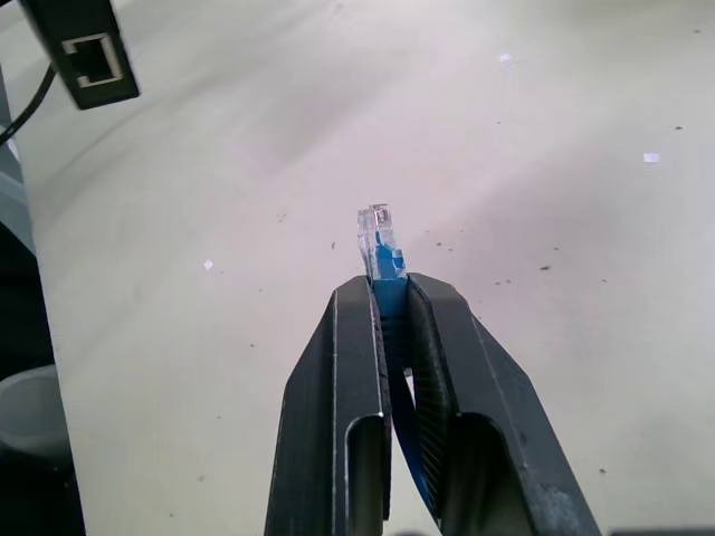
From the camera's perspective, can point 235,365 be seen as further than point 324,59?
No

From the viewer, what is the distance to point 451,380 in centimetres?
6.4

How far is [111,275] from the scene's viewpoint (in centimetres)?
24.7

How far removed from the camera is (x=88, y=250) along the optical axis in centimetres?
26.2

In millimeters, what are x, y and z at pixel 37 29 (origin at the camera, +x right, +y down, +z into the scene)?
(-91, -69, 126)

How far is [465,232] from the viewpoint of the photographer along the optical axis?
19.1cm

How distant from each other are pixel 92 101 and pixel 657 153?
215mm

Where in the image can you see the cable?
[388, 262]

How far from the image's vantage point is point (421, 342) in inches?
3.01

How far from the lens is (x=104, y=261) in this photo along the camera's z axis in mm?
253

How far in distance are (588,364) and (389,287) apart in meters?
0.098

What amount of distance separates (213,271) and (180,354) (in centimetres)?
4.4

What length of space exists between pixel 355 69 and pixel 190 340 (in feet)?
0.593

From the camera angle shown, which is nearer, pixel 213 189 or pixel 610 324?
pixel 610 324

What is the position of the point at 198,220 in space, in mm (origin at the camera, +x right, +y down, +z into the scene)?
(-86, -26, 246)

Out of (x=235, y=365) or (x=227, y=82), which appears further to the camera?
(x=227, y=82)

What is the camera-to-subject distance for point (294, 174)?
9.37 inches

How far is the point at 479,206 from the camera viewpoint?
196mm
